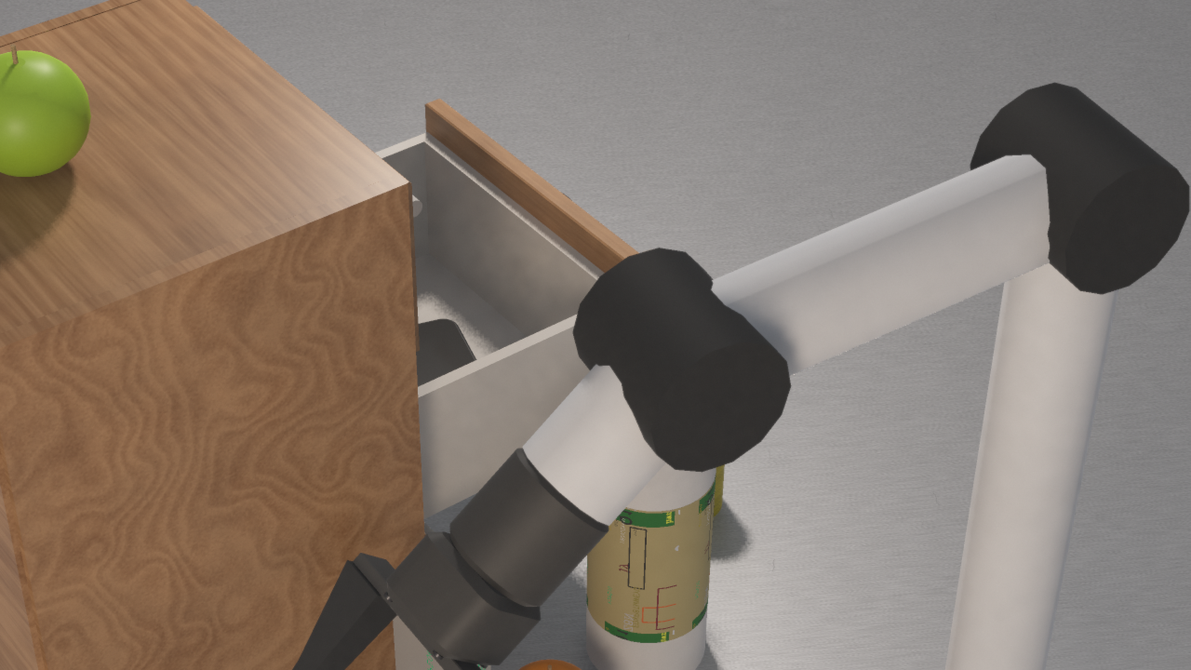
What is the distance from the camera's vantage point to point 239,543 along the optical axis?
121.3cm

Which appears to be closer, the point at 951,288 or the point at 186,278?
the point at 951,288

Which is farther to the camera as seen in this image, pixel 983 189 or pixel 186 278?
pixel 186 278

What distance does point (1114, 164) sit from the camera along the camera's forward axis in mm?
921

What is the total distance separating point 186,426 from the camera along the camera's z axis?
1.143 metres

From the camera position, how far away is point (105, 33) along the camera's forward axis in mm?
1263

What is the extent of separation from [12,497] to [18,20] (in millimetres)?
1024

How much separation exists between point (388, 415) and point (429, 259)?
0.302 m

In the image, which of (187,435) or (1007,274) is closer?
(1007,274)

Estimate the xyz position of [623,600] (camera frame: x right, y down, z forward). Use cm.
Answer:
(1.7, 16.1, 136.3)

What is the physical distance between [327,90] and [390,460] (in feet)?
2.462

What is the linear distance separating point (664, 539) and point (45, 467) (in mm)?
388

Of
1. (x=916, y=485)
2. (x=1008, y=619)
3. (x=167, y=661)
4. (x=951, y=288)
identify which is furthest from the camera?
(x=916, y=485)

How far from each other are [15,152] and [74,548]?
20.1 cm

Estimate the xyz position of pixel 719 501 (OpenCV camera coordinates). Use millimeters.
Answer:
(84, 112, 1526)

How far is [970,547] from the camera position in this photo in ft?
3.566

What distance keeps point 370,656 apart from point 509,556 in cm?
44.8

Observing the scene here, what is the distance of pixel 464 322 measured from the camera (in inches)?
57.75

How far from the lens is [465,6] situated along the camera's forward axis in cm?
205.5

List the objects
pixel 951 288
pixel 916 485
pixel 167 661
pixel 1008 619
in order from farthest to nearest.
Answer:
pixel 916 485
pixel 167 661
pixel 1008 619
pixel 951 288

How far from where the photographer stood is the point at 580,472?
0.904 metres

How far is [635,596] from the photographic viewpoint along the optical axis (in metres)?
1.357

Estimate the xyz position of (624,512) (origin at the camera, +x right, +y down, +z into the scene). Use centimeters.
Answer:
(1.7, 10.4, 131.8)
